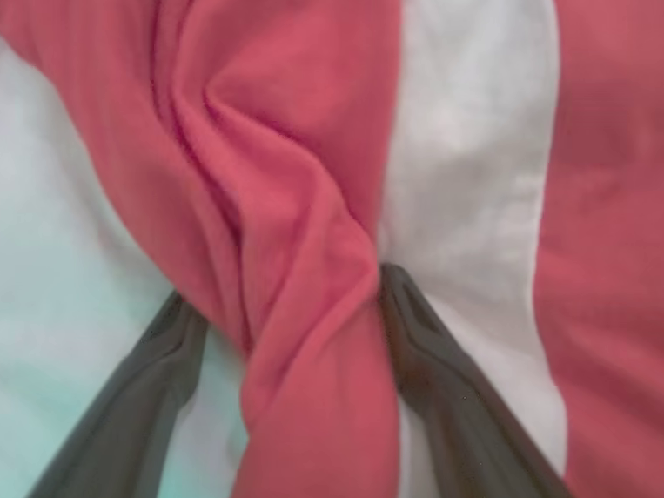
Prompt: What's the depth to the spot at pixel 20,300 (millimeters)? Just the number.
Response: 92

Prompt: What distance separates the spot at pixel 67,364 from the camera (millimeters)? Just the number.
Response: 90

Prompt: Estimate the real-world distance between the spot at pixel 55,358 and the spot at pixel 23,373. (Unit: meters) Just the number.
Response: 0.008

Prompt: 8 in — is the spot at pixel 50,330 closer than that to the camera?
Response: Yes.

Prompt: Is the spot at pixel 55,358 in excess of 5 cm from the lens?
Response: Yes.

